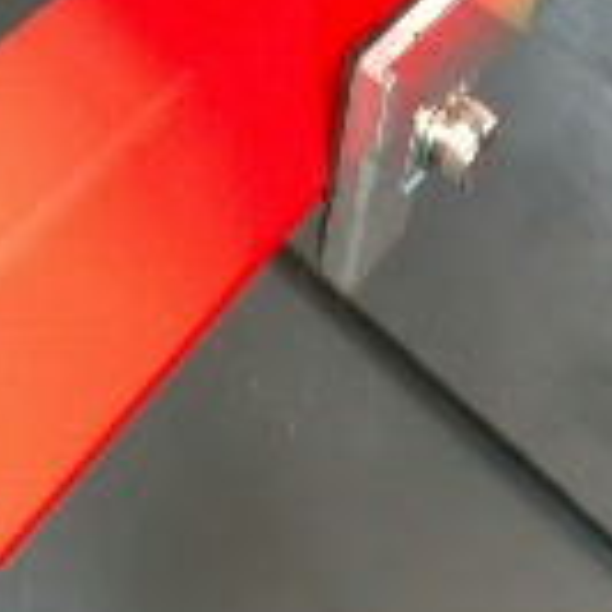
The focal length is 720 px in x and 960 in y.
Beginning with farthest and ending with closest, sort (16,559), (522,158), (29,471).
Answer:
(522,158) → (16,559) → (29,471)

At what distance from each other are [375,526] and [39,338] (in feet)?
0.775

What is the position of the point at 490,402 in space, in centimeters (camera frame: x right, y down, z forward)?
(8.0, 3.2, 33.2)

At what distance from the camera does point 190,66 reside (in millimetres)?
109

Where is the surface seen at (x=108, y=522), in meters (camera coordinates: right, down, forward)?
(-0.084, 0.069, 0.298)

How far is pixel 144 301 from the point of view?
112 mm

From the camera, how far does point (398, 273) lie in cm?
34.3

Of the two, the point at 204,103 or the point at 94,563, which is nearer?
the point at 204,103

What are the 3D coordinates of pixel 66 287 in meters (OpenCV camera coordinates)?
(-0.035, -0.002, 0.101)

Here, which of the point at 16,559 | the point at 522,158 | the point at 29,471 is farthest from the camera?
the point at 522,158

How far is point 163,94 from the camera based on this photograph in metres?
0.107

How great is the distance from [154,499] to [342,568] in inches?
3.24

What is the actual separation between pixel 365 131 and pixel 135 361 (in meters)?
0.046

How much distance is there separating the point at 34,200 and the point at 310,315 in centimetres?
26.3

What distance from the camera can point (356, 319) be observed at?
360mm

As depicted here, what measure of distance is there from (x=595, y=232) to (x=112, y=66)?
256 mm

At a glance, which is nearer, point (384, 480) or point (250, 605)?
point (250, 605)

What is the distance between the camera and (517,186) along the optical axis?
326mm

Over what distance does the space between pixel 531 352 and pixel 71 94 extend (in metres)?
0.259

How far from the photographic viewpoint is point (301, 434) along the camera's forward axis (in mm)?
329

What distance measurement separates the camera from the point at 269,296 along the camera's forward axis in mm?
358

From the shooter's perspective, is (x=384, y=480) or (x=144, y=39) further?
(x=384, y=480)

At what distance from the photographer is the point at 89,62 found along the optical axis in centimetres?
11.0
